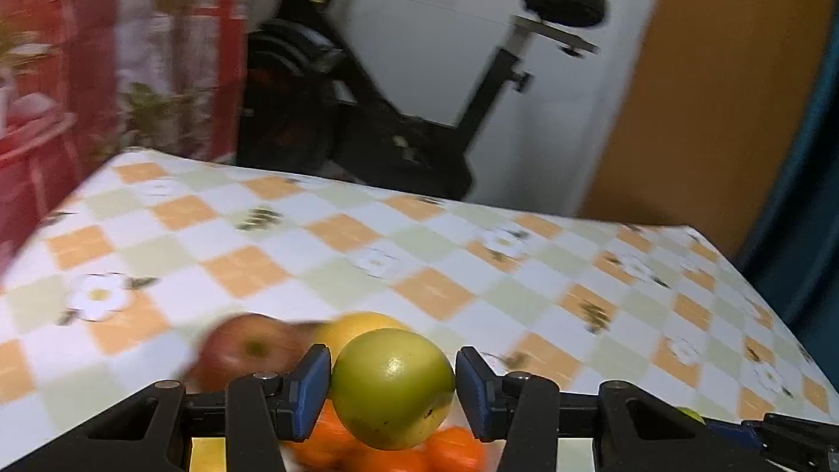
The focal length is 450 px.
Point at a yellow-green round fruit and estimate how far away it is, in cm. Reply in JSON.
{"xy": [391, 383], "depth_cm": 14.1}
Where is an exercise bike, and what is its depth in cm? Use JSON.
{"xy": [294, 118], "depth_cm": 117.1}
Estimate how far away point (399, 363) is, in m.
0.144
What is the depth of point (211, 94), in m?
0.982
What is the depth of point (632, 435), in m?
0.071
